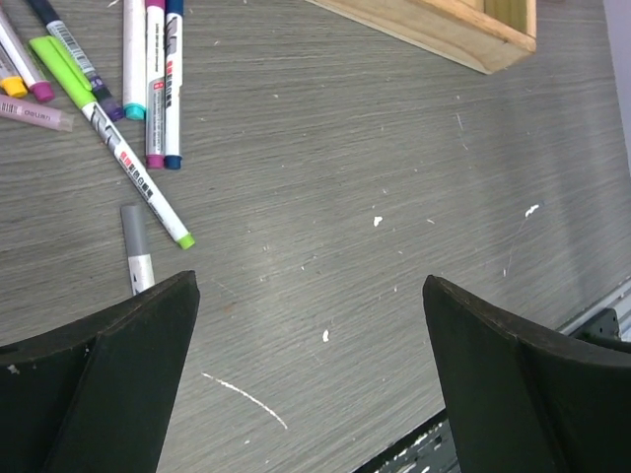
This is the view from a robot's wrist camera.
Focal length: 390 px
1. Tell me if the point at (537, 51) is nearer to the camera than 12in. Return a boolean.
false
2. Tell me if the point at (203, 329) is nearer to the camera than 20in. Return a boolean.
true
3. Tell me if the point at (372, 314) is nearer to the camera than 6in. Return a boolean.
false
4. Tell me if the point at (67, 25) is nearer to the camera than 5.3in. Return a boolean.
false
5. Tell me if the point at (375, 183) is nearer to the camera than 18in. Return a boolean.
true
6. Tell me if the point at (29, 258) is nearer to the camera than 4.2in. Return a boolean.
false
